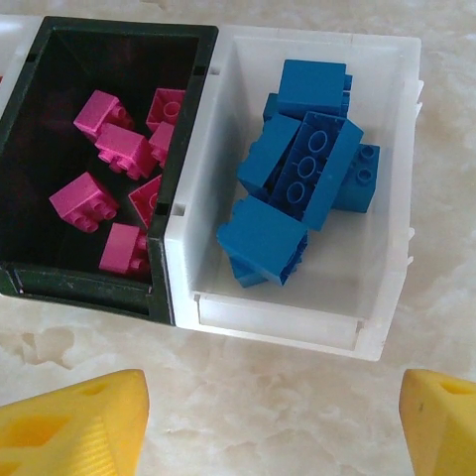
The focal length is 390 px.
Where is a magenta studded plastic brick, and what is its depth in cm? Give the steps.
Pixel: (83, 202)
Edge pixels: (63, 220), (105, 190)
Span in the image = √((105 - 63)² + (220 - 190)²) = 52 px
True span ≈ 3.4 cm
Distance = focal length · true span / span in the image = 390 · 3.4 / 52 = 25.5 cm
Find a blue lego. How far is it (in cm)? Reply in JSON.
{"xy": [316, 86], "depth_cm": 23.3}
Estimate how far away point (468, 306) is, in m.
0.251
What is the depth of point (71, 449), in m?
0.060
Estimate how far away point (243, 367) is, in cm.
25.3
